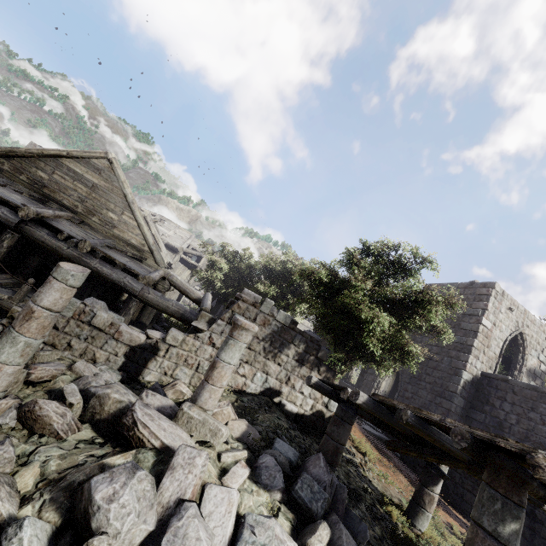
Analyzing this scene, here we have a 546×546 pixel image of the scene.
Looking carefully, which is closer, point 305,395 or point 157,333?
point 157,333

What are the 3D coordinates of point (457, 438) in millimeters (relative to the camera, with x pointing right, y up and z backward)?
(2743, -2452, -4055)

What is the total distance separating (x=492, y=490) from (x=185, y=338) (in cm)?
715

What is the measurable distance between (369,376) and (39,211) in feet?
62.3

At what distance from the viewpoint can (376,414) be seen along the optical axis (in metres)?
5.66

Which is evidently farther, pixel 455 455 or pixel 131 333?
pixel 131 333

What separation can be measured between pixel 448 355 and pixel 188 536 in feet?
50.1

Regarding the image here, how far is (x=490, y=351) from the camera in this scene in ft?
45.9

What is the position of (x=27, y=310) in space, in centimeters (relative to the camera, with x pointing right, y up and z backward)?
(-415, -64, -462)

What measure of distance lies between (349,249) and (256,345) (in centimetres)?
498

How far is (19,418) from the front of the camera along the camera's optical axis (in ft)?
14.9

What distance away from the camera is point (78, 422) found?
4.73 meters

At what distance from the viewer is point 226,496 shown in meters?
3.96

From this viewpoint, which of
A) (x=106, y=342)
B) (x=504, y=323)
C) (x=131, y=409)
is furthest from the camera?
(x=504, y=323)

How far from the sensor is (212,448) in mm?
4801

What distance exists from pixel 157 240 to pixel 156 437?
60.2 feet

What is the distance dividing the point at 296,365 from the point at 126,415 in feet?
18.7

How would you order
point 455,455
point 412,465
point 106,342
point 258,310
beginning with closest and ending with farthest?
point 455,455 → point 106,342 → point 258,310 → point 412,465

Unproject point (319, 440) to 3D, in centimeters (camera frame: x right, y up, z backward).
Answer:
(154, -556, -905)

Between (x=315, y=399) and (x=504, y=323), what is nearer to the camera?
(x=315, y=399)

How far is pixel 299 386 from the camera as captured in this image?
925 cm

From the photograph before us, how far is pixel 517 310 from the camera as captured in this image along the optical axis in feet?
48.8

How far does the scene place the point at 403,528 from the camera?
726 cm
